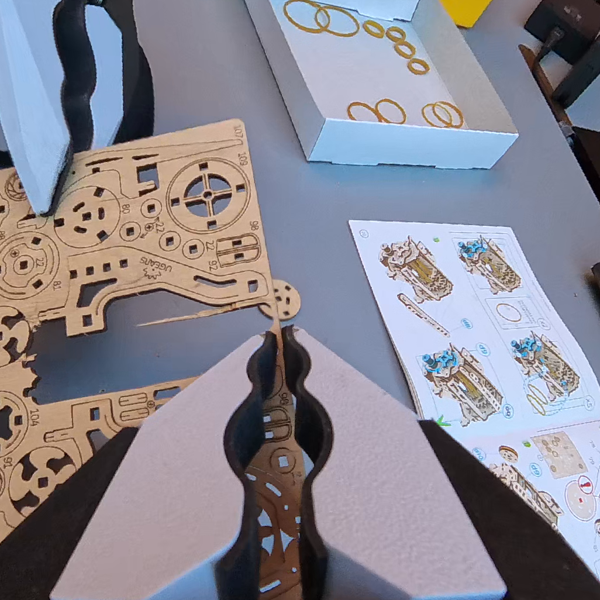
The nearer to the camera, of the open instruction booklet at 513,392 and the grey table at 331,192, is the open instruction booklet.
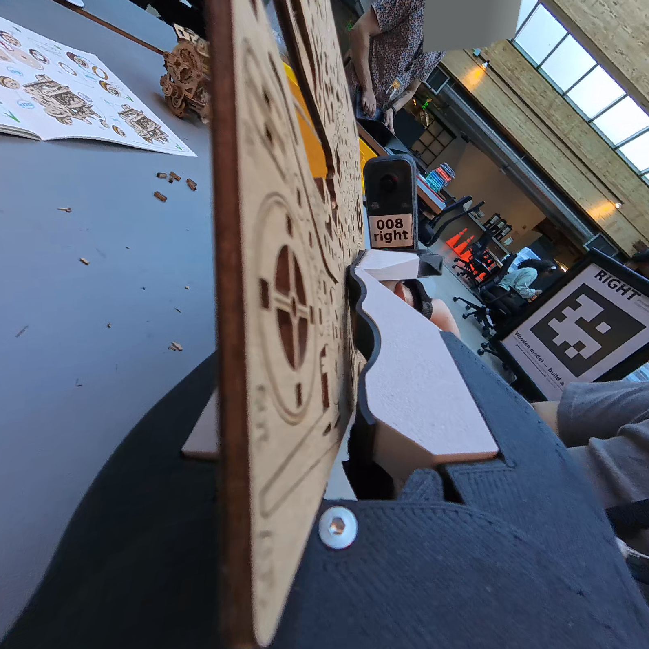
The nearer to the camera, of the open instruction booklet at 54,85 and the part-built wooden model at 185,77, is the open instruction booklet.
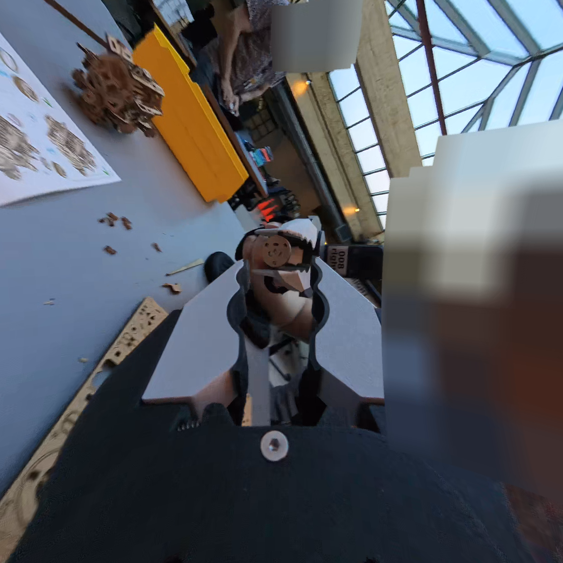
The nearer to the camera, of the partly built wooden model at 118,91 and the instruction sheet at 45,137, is the instruction sheet.
